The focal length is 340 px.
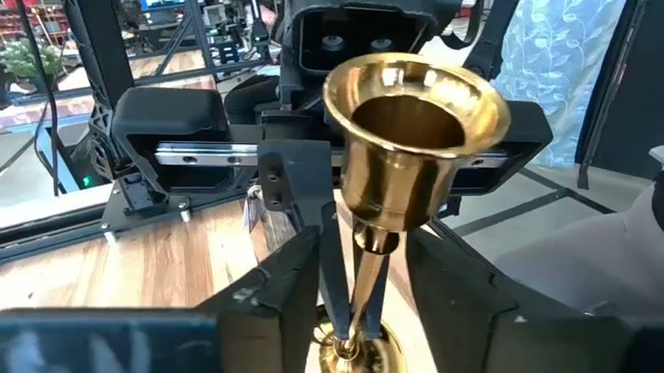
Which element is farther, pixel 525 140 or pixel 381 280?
pixel 525 140

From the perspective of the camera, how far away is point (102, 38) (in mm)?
377

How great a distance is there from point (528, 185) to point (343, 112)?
7.428ft

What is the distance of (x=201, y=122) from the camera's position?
13.7cm

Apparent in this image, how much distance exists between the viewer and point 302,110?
158mm

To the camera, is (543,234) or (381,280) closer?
(381,280)

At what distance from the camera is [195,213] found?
1.746ft

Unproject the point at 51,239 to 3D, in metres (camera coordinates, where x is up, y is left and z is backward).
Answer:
(-0.073, 0.411, -0.482)

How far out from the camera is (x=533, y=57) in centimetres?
203.3

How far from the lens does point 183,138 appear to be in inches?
5.91

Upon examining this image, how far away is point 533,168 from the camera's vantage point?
219.7 centimetres

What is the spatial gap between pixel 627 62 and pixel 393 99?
2.321 m

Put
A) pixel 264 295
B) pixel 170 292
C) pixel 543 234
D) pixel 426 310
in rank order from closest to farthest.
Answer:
pixel 264 295
pixel 426 310
pixel 170 292
pixel 543 234

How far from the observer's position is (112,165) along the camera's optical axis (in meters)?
0.455

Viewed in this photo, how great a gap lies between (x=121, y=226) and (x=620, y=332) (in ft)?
1.868

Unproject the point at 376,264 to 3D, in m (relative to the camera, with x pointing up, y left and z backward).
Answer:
(-0.026, -0.014, -0.116)

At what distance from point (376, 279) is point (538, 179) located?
2.331m

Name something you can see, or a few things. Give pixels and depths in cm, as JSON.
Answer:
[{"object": "cup", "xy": [416, 123], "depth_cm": 10.0}]
